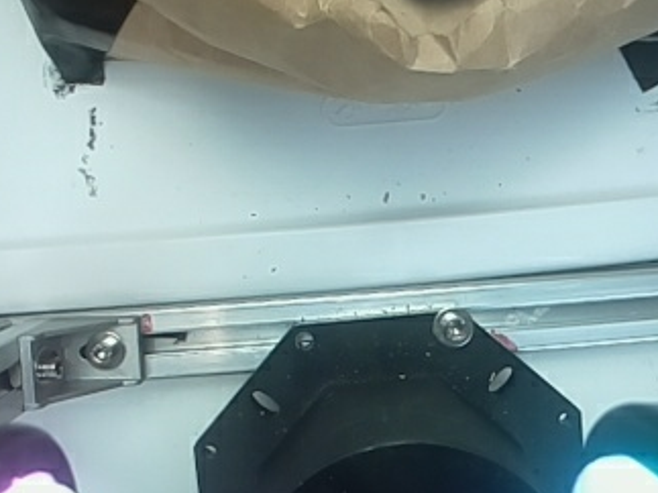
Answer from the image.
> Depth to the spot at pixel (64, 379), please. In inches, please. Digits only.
10.3
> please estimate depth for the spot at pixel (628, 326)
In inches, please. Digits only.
10.5
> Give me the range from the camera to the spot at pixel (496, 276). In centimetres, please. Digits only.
26.6
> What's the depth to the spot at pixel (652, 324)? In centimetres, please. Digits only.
26.6
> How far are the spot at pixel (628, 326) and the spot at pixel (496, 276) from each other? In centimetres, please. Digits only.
5.6
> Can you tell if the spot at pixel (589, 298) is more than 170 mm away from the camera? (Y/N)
Y
